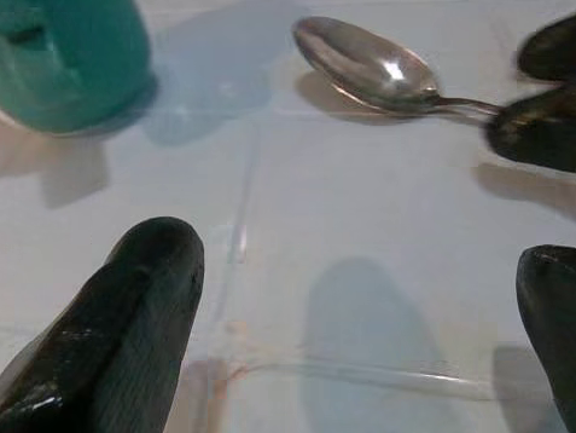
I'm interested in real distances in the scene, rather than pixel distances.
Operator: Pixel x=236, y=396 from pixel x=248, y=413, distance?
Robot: 6 mm
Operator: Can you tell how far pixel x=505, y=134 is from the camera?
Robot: 142 mm
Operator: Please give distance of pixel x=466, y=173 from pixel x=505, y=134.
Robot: 19 mm
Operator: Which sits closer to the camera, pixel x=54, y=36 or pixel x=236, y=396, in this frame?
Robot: pixel x=236, y=396
